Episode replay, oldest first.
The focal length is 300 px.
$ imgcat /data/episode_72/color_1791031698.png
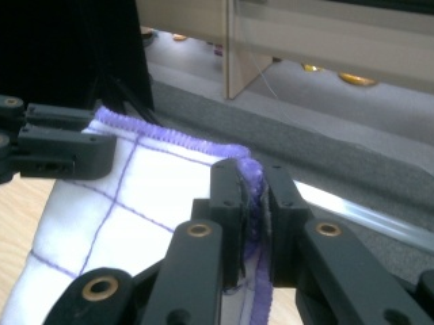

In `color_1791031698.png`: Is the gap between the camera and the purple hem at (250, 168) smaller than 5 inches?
yes

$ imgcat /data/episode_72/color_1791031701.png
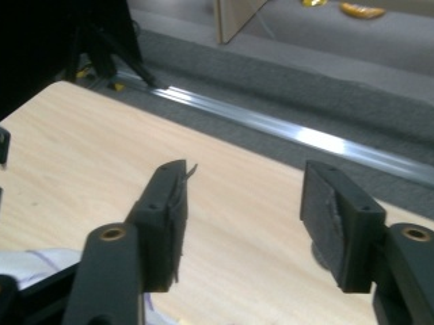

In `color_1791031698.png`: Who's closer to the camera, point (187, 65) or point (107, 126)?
point (107, 126)

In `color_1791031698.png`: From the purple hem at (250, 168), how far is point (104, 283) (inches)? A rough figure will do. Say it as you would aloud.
two inches

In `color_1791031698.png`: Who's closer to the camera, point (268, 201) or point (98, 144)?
point (268, 201)

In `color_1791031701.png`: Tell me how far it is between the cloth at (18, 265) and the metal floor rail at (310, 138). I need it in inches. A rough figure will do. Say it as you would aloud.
forty-six inches

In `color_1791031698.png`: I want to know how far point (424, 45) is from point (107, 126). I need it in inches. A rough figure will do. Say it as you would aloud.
fifty-five inches

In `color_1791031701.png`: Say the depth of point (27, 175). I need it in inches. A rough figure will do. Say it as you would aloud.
seventeen inches

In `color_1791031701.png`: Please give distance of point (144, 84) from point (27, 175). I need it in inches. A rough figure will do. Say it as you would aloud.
forty-six inches

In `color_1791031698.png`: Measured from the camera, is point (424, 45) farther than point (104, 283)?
yes

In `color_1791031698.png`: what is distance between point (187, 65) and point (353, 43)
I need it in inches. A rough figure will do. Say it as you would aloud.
forty-seven inches

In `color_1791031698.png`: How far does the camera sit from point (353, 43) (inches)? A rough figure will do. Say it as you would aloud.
fifty inches

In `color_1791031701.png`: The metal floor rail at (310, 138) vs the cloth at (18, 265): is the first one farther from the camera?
yes

